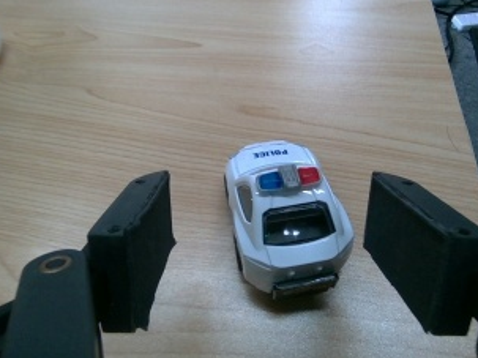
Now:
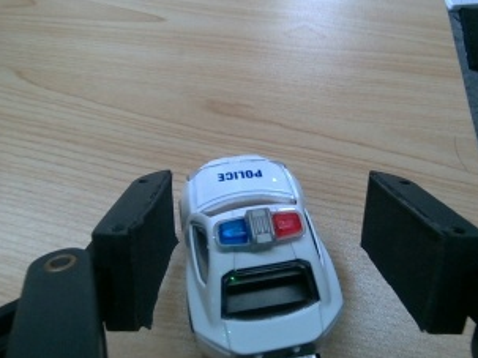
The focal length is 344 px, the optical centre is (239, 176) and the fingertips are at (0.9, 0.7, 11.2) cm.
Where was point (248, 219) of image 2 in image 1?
[280, 172]
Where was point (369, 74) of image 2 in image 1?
[372, 80]
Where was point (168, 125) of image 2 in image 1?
[209, 125]
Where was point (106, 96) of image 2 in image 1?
[158, 105]
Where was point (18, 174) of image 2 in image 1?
[94, 164]
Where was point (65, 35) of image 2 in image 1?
[123, 61]
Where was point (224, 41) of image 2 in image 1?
[250, 59]
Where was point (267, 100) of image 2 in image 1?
[288, 103]
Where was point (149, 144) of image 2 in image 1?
[195, 139]
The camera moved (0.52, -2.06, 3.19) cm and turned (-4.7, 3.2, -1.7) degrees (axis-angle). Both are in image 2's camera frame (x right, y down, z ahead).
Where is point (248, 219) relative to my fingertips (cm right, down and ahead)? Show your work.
In image 1: (280, 172)
Lens distortion: small
Without the rotation = (280, 172) rotated by (4.7, -3.2, 1.7) degrees = (261, 145)
Shift in y = 145 - 219 = -74 px
Pixels from centre = 145 - 176 = -31 px
Depth = (focal length * move down - pixels from centre * move ahead) / shift = (344 * (-2.06) - (-31) * 3.19) / (-74) = (-708.64 - (-98.89)) / (-74) = -609.75 / (-74) = 8.2 cm
Right of the camera = (x - centre x) * depth / focal length = (248 - 239) * 8.2 / 344 = 0.2 cm
Down from the camera = (y - centre y) * depth / focal length = (219 - 176) * 8.2 / 344 = 1.0 cm
From the fingertips = (right, down, depth) - fingertips = (0.2, 1.0, 8.2) - (0.9, 0.7, 11.2) = (-0.7, 0.3, -3.0) cm
Is that point where the fingertips would close? maybe
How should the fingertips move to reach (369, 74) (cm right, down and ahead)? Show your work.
In image 1: (372, 80)
Lens distortion: small
Without the rotation = (372, 80) rotated by (4.7, -3.2, 1.7) degrees = (357, 55)
Shift in y = 55 - 74 = -19 px
Pixels from centre = 55 - 176 = -121 px
Depth = (focal length * move down - pixels from centre * move ahead) / shift = (344 * (-2.06) - (-121) * 3.19) / (-19) = (-708.64 - (-385.99)) / (-19) = -322.65 / (-19) = 17.0 cm
Right of the camera = (x - centre x) * depth / focal length = (369 - 239) * 17.0 / 344 = 6.4 cm
Down from the camera = (y - centre y) * depth / focal length = (74 - 176) * 17.0 / 344 = -5.0 cm
From the fingertips = (right, down, depth) - fingertips = (6.4, -5.0, 17.0) - (0.9, 0.7, 11.2) = (5.5, -5.7, 5.8) cm
Is that point where the fingertips would close? no
